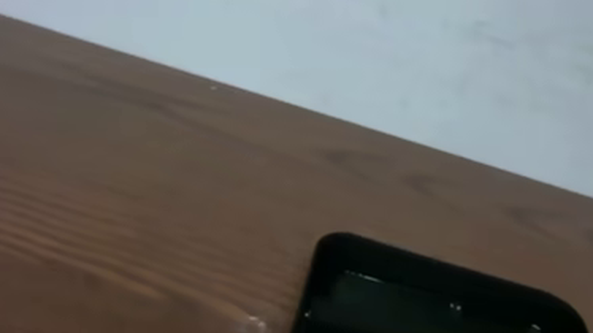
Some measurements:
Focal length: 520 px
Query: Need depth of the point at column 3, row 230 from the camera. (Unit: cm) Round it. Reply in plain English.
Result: It's 35cm away.
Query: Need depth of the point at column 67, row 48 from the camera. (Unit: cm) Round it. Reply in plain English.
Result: It's 62cm away.
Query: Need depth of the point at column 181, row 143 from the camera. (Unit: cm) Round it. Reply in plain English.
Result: It's 49cm away.
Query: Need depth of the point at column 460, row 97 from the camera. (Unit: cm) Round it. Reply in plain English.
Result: It's 58cm away.
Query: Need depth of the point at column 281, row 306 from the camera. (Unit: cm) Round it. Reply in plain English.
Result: It's 34cm away.
